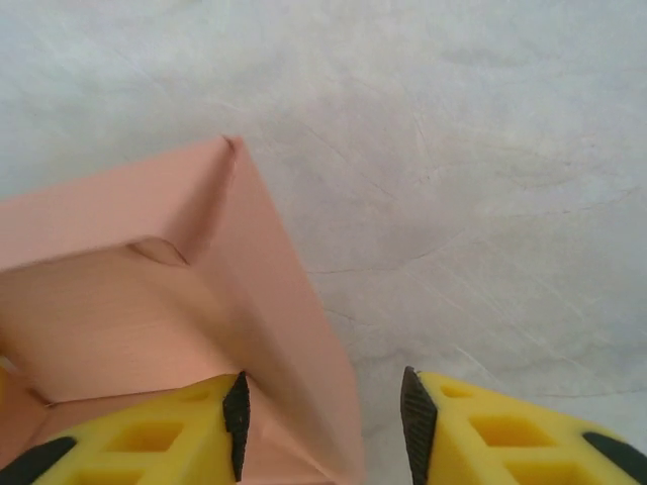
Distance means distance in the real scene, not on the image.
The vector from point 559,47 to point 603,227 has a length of 3.7 in.
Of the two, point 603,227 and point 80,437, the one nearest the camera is point 80,437.
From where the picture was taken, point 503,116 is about 7.5 in away.
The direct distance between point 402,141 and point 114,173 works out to 5.5 in.
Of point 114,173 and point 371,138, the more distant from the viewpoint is point 371,138.
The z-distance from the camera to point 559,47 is 7.7 in.
